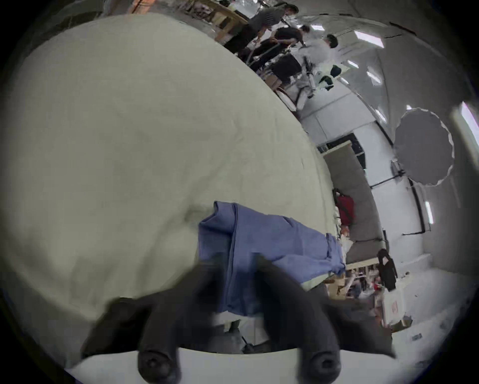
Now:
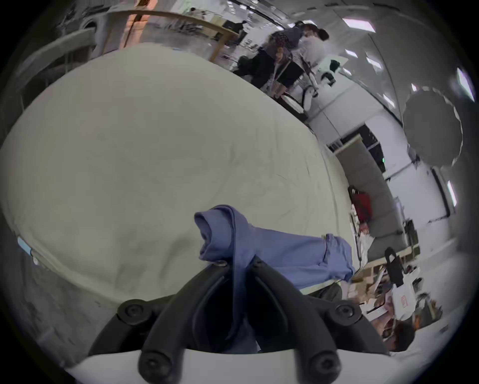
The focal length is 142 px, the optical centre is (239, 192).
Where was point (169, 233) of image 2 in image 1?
[157, 214]
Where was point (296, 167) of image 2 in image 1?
[295, 158]
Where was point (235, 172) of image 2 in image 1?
[242, 147]
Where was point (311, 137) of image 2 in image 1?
[304, 134]
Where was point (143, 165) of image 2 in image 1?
[131, 114]
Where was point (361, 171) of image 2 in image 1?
[347, 175]
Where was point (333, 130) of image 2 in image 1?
[321, 133]
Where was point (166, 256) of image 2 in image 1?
[151, 250]
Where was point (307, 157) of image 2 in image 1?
[302, 152]
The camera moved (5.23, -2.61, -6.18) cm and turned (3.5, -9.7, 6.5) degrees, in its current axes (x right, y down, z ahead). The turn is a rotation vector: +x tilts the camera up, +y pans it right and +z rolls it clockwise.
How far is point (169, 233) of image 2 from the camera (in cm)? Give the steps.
Same point in image 1: (157, 214)
Lens distortion: too large to triangulate
Depth by eye ≈ 19.8 cm
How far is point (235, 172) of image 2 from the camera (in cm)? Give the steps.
Same point in image 1: (242, 147)
Lens distortion: small
Without the rotation = (242, 147) rotated by (-3.5, 9.7, -6.5) degrees = (261, 154)
Parallax in x = 261 - 235 = 26 px
Pixels from centre = 261 - 239 = 22 px
Depth = (focal length × move right - pixels from centre × move ahead) / parallax = (142 × 5.23 - 22 × (-6.18)) / 26 = (742.66 - (-135.96)) / 26 = 878.62 / 26 = 33.8 cm
